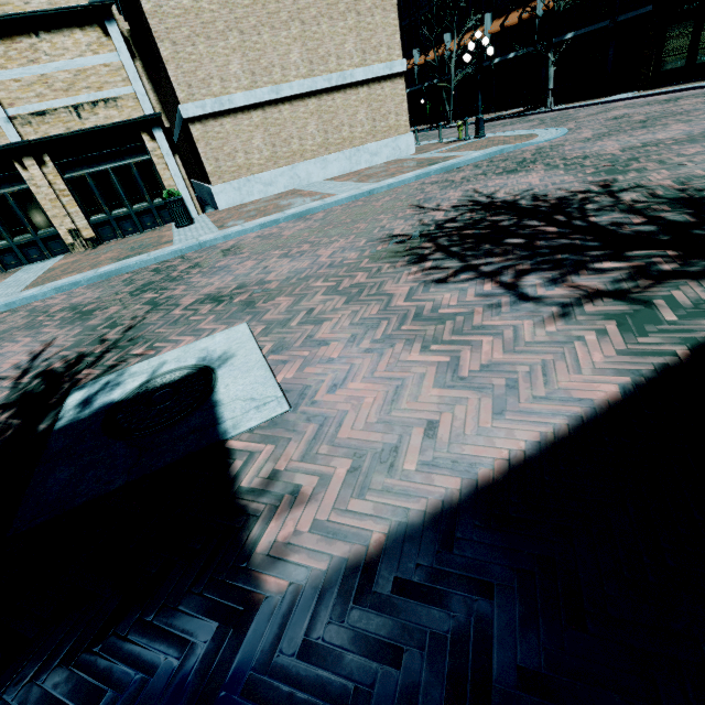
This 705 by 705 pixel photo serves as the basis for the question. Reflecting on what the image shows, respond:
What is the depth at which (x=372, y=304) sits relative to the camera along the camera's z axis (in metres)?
4.18

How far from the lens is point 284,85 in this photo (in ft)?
43.7

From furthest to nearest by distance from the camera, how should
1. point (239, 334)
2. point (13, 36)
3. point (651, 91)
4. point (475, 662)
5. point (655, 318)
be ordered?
point (651, 91) > point (13, 36) > point (239, 334) > point (655, 318) > point (475, 662)

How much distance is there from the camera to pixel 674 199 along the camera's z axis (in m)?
4.96

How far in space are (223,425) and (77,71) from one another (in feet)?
47.4

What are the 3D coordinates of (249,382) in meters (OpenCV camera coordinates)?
(-0.97, 0.29, 3.32)

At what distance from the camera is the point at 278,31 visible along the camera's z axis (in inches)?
498

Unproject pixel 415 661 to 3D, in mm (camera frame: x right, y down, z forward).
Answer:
(251, 1227, 1399)

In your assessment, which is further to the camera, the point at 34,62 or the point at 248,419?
the point at 34,62

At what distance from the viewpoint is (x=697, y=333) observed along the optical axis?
262 cm

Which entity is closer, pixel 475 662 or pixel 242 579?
pixel 475 662

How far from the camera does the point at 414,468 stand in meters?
2.15

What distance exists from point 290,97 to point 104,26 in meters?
5.93

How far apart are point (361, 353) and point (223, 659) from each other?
2347mm

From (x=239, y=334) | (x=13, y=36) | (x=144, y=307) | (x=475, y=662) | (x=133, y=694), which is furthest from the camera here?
(x=13, y=36)

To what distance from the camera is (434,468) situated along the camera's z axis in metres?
2.12

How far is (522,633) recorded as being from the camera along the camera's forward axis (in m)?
1.40

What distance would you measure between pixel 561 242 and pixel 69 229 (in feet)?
49.5

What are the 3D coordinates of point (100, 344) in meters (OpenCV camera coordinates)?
(-3.56, -0.12, 4.98)

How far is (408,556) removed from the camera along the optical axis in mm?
1733

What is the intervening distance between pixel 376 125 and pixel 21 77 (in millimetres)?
12083

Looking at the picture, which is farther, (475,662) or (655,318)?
(655,318)

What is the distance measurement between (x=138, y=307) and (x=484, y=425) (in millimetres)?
5979
